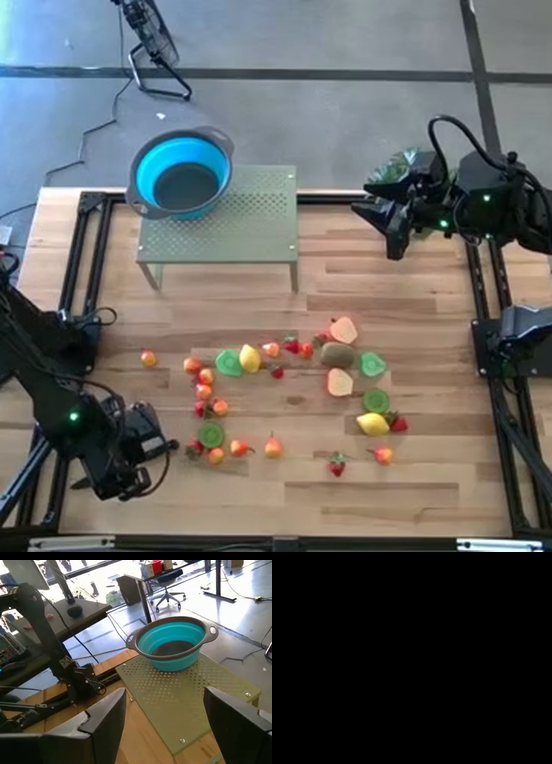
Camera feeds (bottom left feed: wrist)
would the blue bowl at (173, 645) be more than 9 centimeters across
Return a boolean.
True
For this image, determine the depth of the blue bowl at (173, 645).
Maybe 56.9 centimeters.
